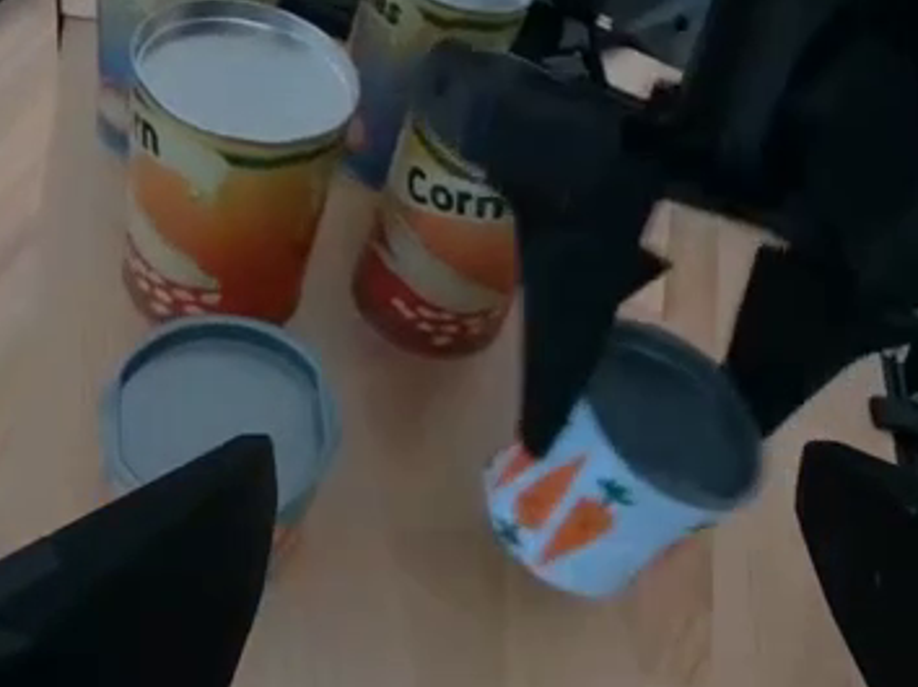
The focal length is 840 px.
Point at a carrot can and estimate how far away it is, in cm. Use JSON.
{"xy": [626, 462], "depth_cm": 21.9}
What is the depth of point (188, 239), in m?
0.264
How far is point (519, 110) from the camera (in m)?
0.168
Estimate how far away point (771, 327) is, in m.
0.253
